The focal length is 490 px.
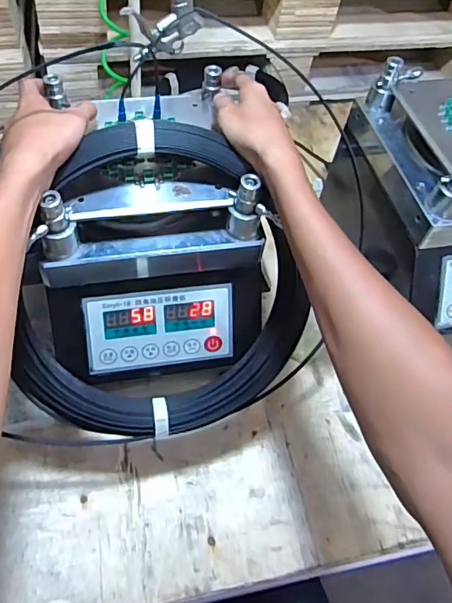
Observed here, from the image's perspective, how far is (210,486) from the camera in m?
0.592

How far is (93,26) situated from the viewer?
80.3 centimetres

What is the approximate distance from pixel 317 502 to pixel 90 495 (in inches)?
9.96

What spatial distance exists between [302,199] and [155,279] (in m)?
0.186

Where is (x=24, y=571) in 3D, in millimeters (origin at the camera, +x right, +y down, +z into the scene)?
(-206, 263, 532)

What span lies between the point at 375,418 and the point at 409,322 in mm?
66

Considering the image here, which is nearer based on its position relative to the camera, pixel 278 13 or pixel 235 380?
pixel 235 380

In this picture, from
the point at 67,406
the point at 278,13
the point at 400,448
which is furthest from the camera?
the point at 278,13

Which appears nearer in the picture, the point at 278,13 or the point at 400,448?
the point at 400,448

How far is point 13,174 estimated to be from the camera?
340 millimetres

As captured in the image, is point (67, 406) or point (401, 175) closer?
point (67, 406)

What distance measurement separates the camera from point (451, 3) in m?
1.047

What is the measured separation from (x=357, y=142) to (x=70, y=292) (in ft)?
1.346

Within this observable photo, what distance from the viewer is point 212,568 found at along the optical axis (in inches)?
21.82

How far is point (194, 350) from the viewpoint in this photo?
535 millimetres

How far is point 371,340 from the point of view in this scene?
33.7 centimetres

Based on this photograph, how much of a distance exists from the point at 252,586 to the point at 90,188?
432 millimetres

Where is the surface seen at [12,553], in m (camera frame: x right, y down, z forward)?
(-0.222, 0.249, 0.537)

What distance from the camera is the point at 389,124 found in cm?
57.9

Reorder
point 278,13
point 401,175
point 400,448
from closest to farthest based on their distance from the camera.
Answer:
point 400,448
point 401,175
point 278,13

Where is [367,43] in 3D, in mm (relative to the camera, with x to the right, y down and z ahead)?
(299, -555, 976)

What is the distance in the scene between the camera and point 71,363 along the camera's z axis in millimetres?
509

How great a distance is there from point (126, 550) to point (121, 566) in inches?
0.55
